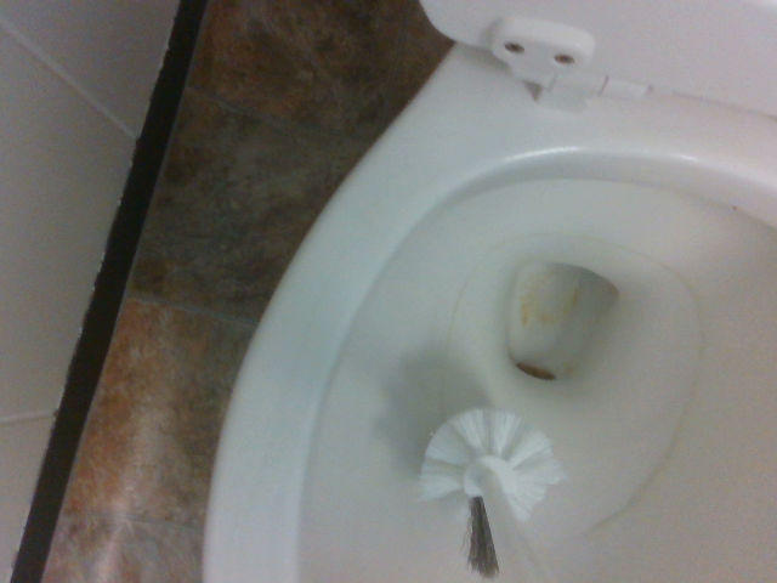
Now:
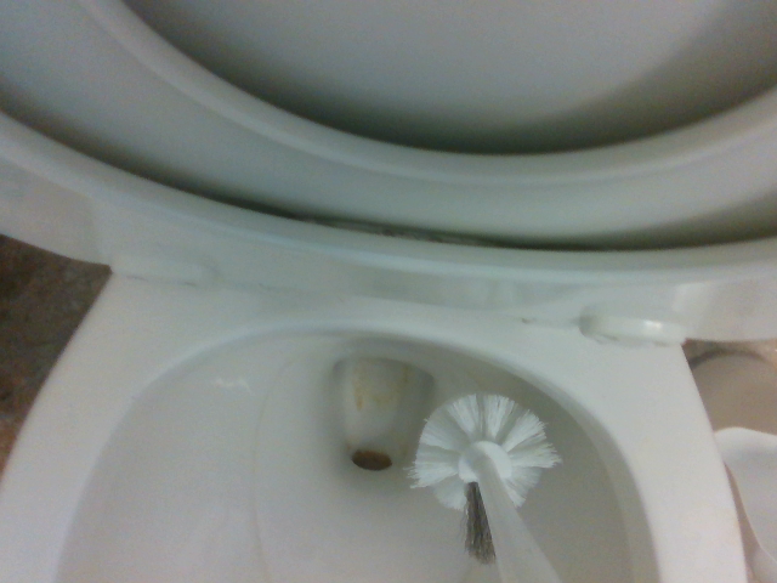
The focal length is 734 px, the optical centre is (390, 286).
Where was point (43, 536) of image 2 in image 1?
[352, 311]
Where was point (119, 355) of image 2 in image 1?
[456, 134]
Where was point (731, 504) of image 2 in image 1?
out of view
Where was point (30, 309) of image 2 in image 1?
[213, 182]
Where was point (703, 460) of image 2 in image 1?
out of view
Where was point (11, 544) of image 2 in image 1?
[321, 314]
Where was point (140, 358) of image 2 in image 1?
[475, 141]
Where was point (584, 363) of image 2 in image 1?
out of view
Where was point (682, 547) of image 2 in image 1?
out of view
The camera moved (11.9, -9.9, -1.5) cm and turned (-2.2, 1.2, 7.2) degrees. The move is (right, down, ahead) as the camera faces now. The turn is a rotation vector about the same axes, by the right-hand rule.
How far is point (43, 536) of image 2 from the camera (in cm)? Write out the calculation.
Same point in image 1: (352, 311)
Lens distortion: small
Without the rotation = (352, 311) rotated by (2.2, -1.2, -7.2) degrees = (338, 288)
Shift in x = 338 - 43 = 295 px
Pixels from centre = 338 - 390 = -52 px
Depth = (focal length × move right - pixels from centre × move ahead) / shift = (734 × 11.9 - (-52) × (-1.5)) / 295 = (8734.6 - 78) / 295 = 8656.6 / 295 = 29.3 cm
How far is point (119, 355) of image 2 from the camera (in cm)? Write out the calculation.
Same point in image 1: (456, 134)
Lens distortion: small
Without the rotation = (456, 134) rotated by (2.2, -1.2, -7.2) degrees = (420, 98)
Shift in x = 420 - 119 = 301 px
Pixels from centre = 420 - 390 = 30 px
Depth = (focal length × move right - pixels from centre × move ahead) / shift = (734 × 11.9 - 30 × (-1.5)) / 301 = (8734.6 - (-45)) / 301 = 8779.6 / 301 = 29.2 cm
